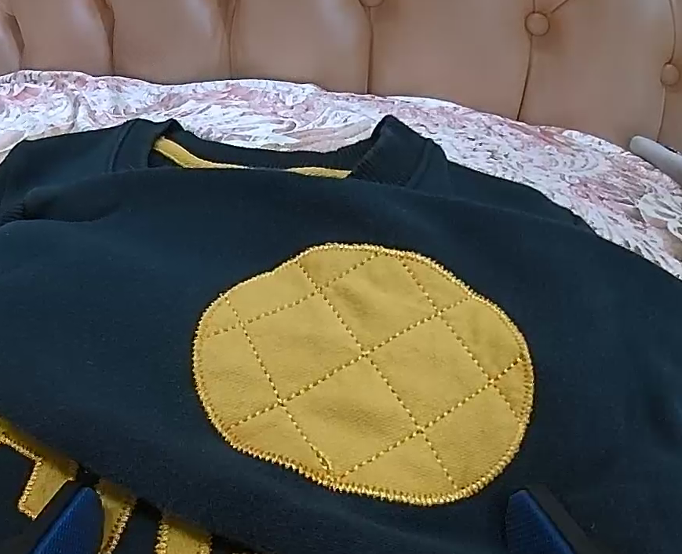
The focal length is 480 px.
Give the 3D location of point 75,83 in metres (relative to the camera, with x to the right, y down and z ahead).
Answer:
(-0.239, -0.189, 0.377)

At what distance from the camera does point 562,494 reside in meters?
0.10

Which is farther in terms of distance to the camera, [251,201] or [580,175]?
[580,175]

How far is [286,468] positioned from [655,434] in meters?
0.10

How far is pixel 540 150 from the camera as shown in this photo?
29.6 cm

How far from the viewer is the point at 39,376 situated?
10.7cm

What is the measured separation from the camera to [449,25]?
1.174 ft

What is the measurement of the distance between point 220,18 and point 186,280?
1.139ft

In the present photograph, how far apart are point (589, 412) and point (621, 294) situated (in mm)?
51

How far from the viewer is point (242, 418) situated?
108 mm

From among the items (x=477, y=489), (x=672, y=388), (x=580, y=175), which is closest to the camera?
(x=477, y=489)

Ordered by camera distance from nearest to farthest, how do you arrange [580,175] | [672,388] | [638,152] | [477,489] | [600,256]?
[477,489] < [672,388] < [600,256] < [580,175] < [638,152]

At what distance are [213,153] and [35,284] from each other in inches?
4.48

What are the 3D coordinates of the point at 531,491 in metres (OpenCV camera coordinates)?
(0.043, 0.046, 0.094)

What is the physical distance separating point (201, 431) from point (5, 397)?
0.06 metres

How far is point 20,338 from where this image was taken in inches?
4.50

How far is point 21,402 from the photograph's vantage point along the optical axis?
0.340ft

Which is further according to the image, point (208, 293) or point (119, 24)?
point (119, 24)

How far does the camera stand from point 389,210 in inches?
6.13

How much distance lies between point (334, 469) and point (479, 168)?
0.20 meters

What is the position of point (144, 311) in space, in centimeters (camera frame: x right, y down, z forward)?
(-5.4, 0.9, 12.4)

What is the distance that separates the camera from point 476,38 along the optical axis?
361mm

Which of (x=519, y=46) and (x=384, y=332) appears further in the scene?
(x=519, y=46)
